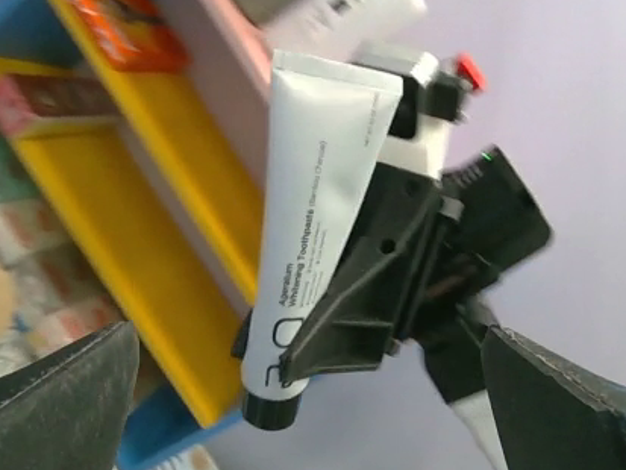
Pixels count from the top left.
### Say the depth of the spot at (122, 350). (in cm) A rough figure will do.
around 14 cm

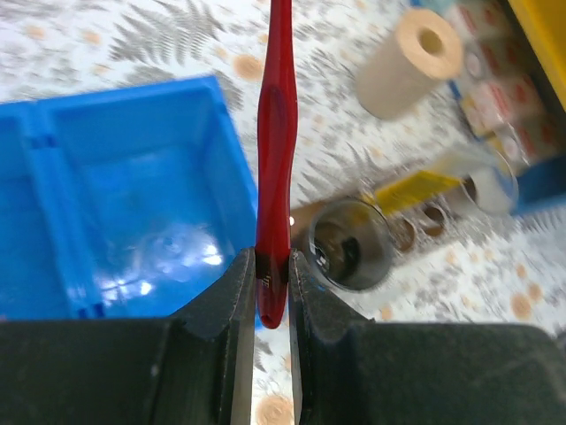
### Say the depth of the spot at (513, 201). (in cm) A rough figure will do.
around 37 cm

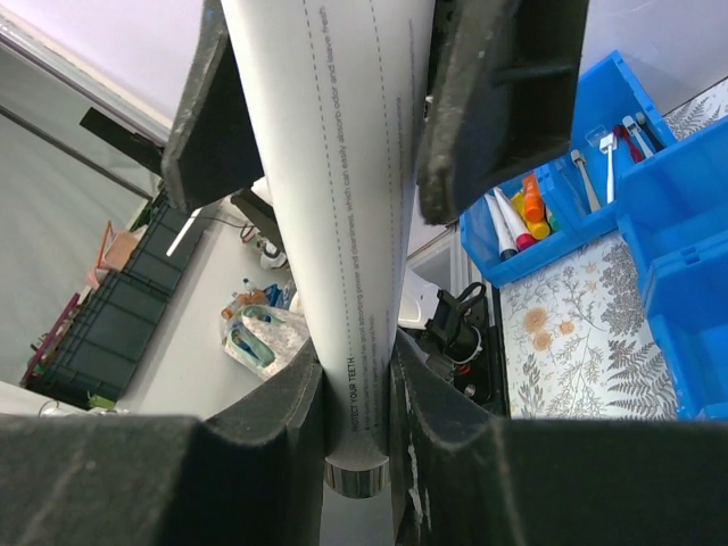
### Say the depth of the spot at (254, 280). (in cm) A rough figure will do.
around 253 cm

